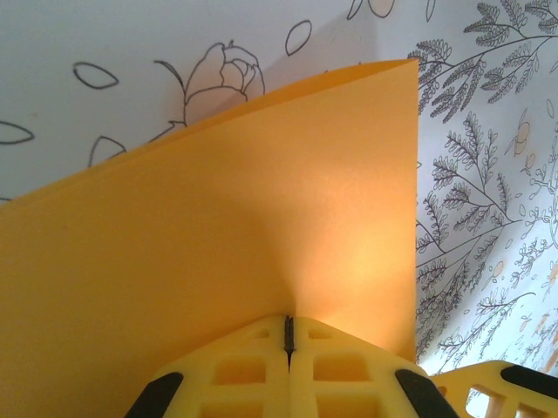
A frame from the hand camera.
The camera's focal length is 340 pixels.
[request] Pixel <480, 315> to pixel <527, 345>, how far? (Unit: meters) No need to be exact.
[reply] About 0.11 meters, straight-line.
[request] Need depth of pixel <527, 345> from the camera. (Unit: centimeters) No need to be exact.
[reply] Roughly 25 centimeters from the viewpoint.
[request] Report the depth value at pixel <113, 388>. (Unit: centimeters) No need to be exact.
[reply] The camera is 7 centimeters from pixel <113, 388>.
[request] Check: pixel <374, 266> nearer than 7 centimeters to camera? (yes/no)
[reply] No.
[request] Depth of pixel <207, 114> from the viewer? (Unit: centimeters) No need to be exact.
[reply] 6 centimeters.
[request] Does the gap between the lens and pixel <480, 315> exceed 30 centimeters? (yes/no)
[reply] No.
